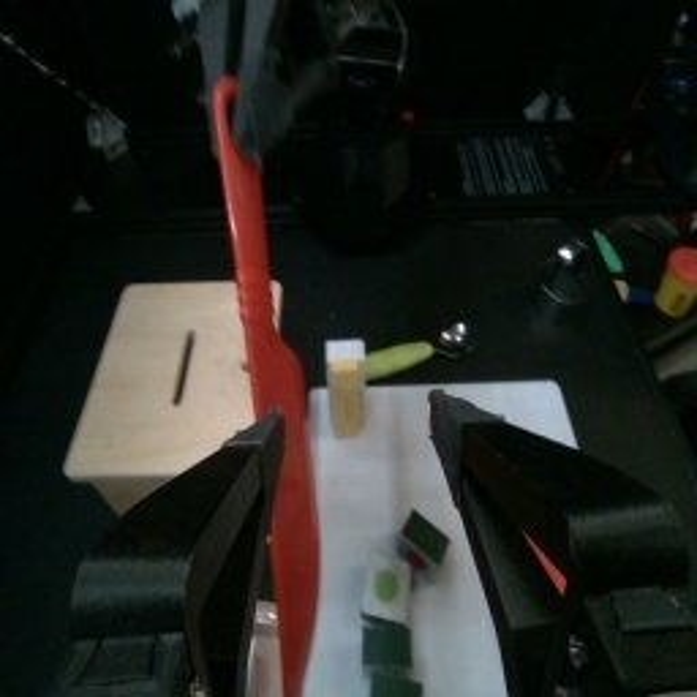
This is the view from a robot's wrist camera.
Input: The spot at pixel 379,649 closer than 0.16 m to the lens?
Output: nope
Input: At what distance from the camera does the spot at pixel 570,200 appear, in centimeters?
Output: 60 cm
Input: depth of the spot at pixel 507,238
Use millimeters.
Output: 584 mm
